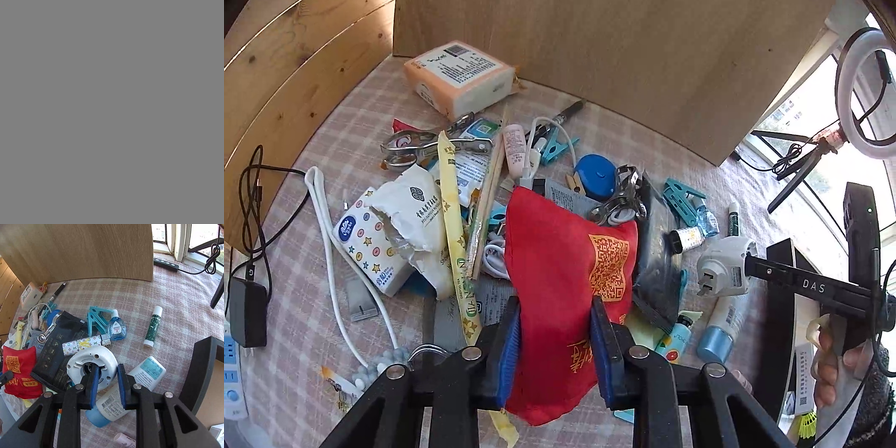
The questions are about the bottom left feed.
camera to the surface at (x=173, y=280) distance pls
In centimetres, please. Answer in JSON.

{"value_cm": 18.0}

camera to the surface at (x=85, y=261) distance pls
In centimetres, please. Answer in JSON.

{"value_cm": 19.0}

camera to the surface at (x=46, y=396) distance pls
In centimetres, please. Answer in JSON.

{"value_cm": 5.8}

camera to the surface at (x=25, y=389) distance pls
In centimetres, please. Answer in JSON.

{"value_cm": 14.6}

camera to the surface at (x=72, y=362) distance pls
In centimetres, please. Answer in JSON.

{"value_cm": 11.4}

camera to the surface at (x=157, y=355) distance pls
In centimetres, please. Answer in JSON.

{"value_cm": 15.5}

